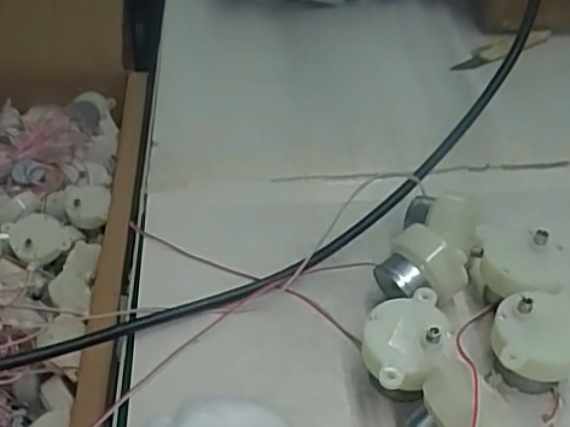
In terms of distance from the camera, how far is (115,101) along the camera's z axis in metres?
0.58

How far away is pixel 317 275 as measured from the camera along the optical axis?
0.29m

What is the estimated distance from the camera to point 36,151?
510 mm

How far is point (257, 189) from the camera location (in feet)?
1.13

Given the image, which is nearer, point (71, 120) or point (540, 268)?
point (540, 268)

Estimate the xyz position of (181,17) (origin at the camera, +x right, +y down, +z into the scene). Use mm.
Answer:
(-89, -168, 593)

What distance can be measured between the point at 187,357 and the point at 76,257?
0.20m

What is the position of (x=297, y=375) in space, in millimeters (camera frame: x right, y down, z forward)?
(5, 62, 263)

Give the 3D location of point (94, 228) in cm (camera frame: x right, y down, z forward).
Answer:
(-13.0, 1.0, 47.1)

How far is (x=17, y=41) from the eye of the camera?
0.58m

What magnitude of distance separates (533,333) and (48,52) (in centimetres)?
47.1

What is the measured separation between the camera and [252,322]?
284 mm

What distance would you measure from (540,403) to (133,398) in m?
0.15

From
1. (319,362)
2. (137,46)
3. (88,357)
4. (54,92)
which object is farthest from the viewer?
(137,46)

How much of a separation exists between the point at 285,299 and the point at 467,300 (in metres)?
0.08

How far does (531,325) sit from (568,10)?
25.9 centimetres

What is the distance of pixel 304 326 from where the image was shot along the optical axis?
0.917ft

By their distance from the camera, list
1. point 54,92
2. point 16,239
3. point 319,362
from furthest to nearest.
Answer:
point 54,92, point 16,239, point 319,362

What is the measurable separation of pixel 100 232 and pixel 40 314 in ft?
0.32

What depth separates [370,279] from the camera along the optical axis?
0.941 ft

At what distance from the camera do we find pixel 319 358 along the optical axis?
0.27m

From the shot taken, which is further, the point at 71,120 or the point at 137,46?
the point at 137,46

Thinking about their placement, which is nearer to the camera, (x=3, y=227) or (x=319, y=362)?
(x=319, y=362)
